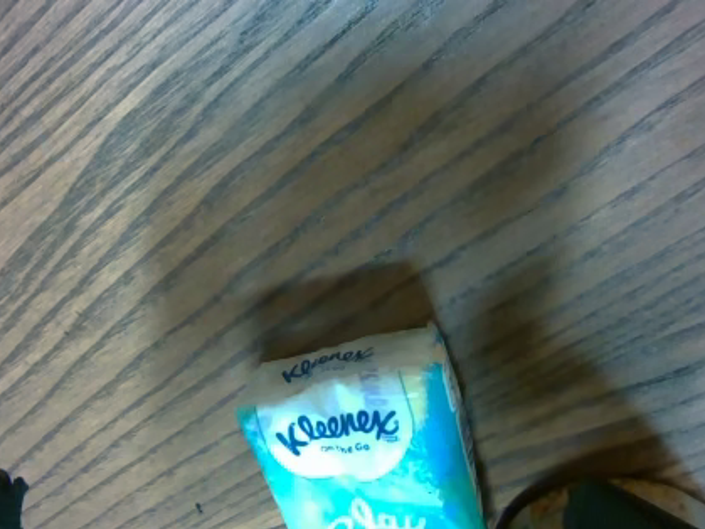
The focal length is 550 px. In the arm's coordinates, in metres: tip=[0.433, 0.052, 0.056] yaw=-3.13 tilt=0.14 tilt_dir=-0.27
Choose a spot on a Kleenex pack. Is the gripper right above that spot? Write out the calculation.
Kleenex pack: at (354, 427)
Spot straight below the gripper: (327, 390)
Offset right in the image ≈ 0.007 m
Offset up in the image ≈ -0.008 m
Image right, in the arm's axes = (cos(yaw), sin(yaw)) = (cos(-3.13), sin(-3.13)) = (-1.000, -0.012)
Image up, in the arm's axes = (-sin(yaw), cos(yaw)) = (0.012, -1.000)
Move = offset right * image right + offset up * image up = 0.007 * (-1.000, -0.012) + (-0.008) * (0.012, -1.000) = (-0.007, 0.008) m
Target = tip + move = (0.433, 0.052) + (-0.007, 0.008) = (0.426, 0.060) m
Length of the move = sqrt((-0.007)^2 + 0.008^2) = 0.011 m
Lined up (within 0.02 m)? 0.011 < 0.02, so yes
